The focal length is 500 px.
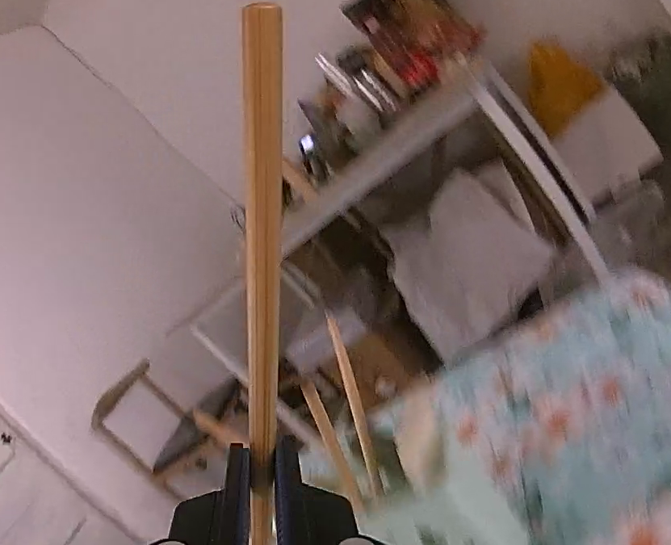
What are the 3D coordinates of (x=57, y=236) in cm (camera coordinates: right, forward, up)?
(-125.9, 202.8, 19.4)

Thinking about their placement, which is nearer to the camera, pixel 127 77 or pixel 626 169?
pixel 626 169

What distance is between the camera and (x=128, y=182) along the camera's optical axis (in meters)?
2.46

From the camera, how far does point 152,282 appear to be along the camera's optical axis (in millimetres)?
2255

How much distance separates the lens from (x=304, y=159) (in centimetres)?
162.0

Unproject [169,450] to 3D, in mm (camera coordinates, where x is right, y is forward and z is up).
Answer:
(-612, 1700, -661)

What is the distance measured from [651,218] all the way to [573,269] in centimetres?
29.9

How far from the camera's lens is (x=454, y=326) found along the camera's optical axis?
1.61m

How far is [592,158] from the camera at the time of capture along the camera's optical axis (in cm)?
159.1

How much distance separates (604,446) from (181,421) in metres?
1.88

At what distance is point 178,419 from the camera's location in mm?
1926

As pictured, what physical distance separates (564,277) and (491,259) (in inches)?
13.32

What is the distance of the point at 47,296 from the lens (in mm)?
1864

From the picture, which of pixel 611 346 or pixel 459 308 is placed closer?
pixel 611 346

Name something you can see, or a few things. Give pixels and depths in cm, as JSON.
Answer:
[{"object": "chopstick", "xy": [262, 223], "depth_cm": 8.5}]

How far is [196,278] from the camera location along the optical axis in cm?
244.5

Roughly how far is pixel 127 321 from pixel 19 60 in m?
1.81

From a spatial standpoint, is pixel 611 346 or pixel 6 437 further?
pixel 6 437
